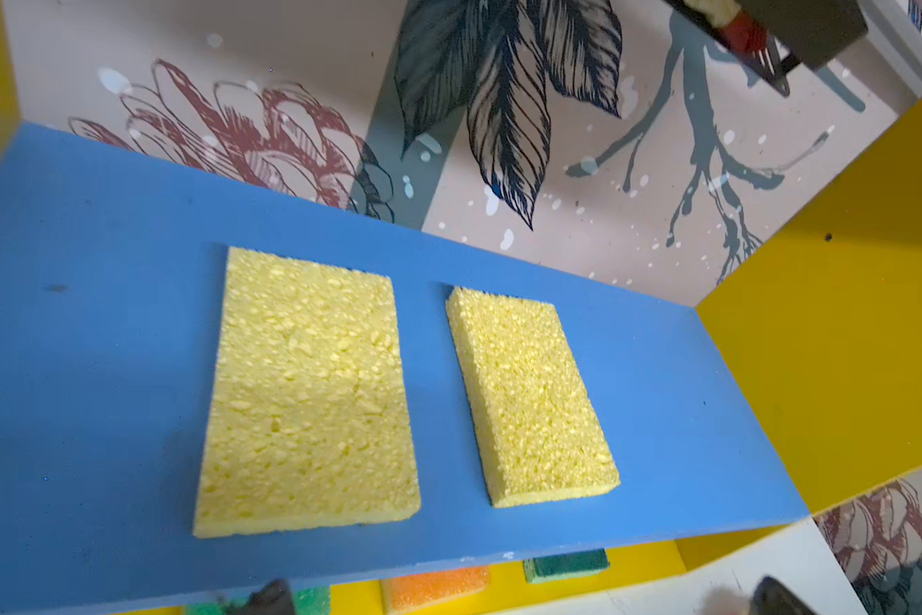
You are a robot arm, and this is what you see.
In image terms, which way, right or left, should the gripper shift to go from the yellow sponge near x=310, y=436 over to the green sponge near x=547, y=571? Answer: right
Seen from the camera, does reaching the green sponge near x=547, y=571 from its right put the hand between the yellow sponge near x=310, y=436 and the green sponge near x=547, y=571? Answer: no
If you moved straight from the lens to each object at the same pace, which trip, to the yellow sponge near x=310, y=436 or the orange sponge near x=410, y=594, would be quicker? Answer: the yellow sponge
